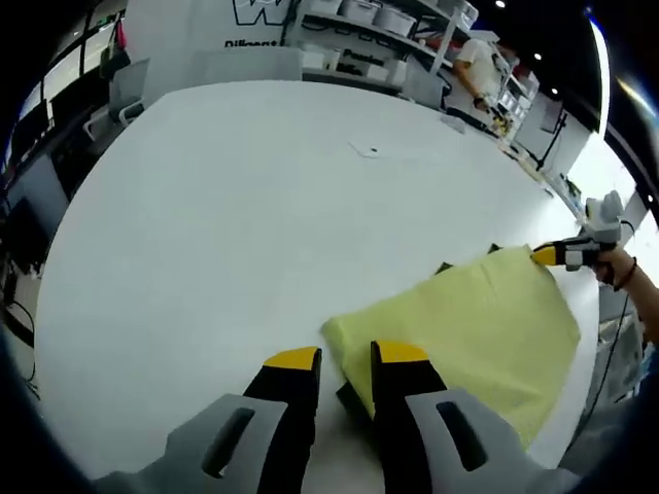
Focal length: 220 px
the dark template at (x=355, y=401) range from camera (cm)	11
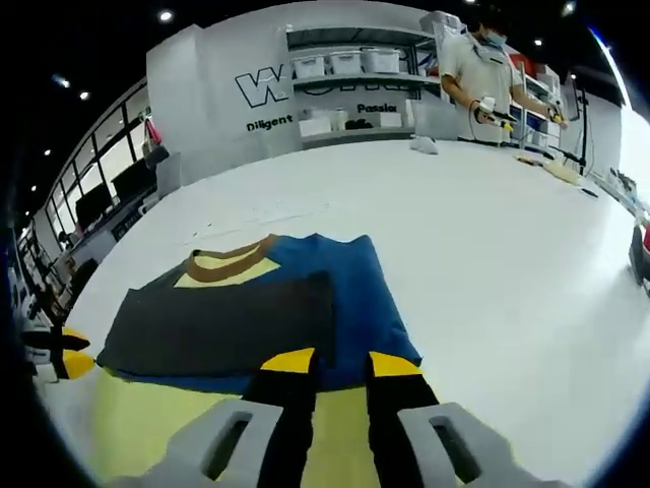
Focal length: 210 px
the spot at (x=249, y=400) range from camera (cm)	6
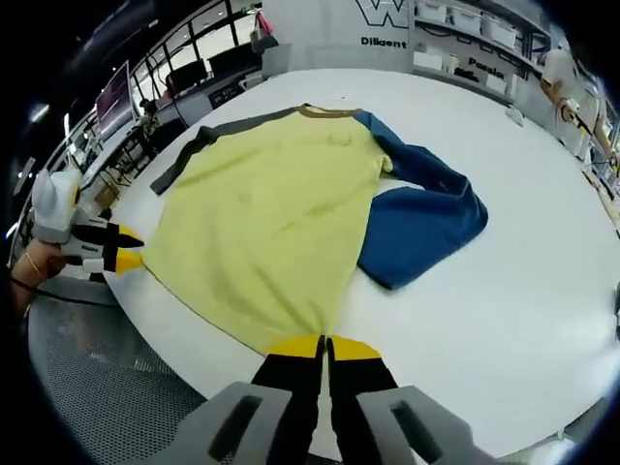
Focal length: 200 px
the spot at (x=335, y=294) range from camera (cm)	15
